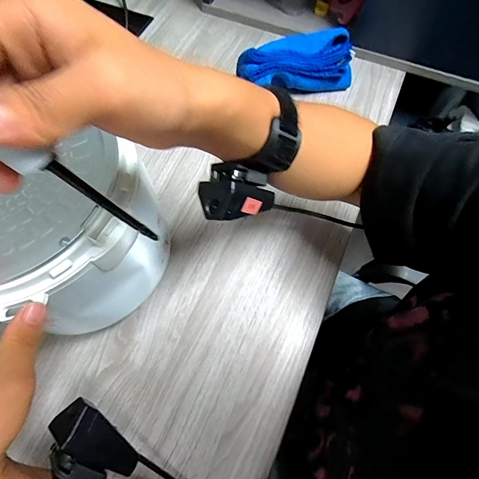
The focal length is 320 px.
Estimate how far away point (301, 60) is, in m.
0.47
